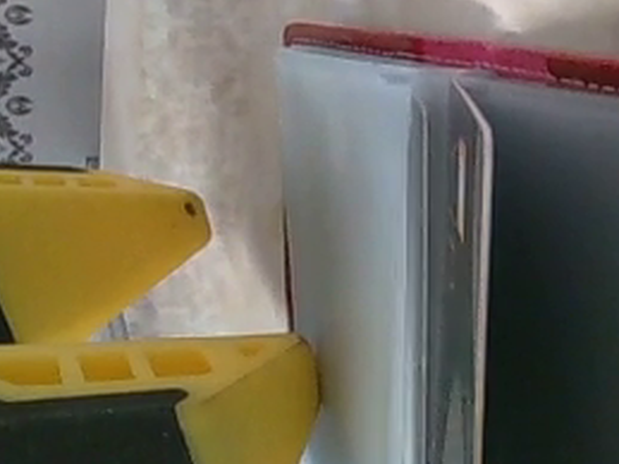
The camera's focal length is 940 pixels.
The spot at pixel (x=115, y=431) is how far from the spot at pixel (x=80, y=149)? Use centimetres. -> Just about 52.5 centimetres.
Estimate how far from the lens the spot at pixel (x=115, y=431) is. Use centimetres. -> Estimated at 14.6 centimetres.
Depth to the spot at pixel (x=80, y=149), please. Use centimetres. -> 65.1 centimetres, roughly.
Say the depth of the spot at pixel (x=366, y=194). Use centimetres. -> Looks like 15.0 centimetres.
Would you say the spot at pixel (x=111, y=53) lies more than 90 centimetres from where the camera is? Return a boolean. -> false
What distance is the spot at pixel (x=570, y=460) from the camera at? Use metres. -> About 0.104 metres.
